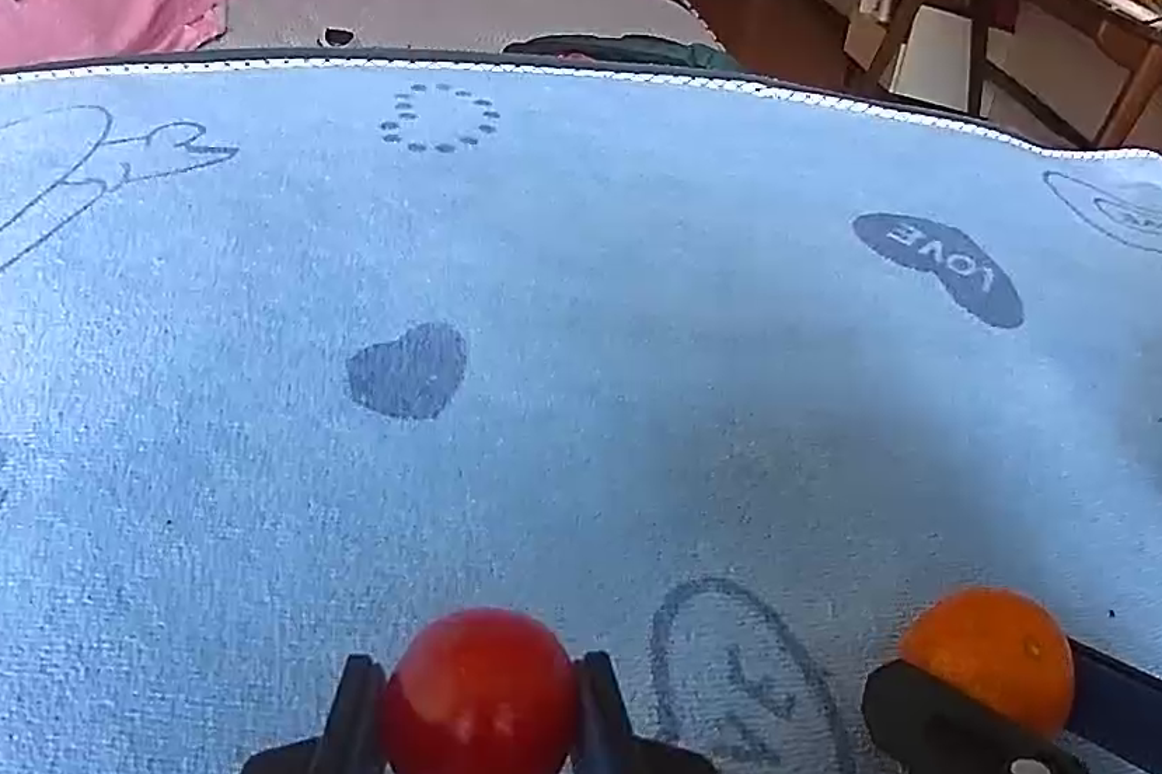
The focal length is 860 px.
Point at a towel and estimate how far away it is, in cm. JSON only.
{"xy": [346, 515], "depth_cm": 18.7}
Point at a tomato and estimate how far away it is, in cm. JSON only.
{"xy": [480, 713], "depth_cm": 10.6}
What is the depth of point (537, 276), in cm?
25.4
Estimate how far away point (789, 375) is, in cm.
23.4
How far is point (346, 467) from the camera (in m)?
0.20
